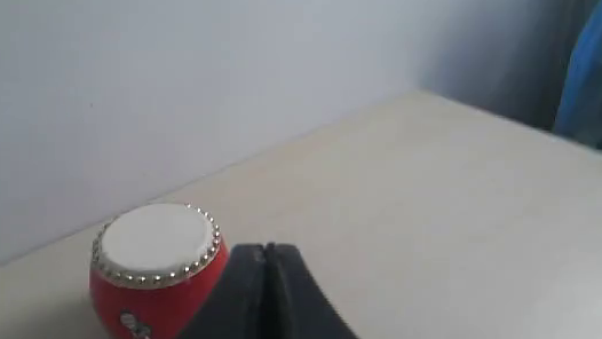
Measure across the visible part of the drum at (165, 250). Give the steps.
Real span ≈ 14.0 cm
Endpoints: (104, 326), (199, 209)
Span in pixels = sqrt((199 - 104)^2 + (326 - 209)^2) = 151 px
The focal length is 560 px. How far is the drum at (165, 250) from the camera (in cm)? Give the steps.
Distance from the camera = focal length * real span / span in pixels = 560 * 14.0 / 151 = 51.9 cm
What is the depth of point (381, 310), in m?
0.59
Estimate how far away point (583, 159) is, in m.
0.85
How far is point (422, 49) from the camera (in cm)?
106.6
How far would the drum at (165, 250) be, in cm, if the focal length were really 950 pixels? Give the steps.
Distance from the camera = focal length * real span / span in pixels = 950 * 14.0 / 151 = 88.1 cm
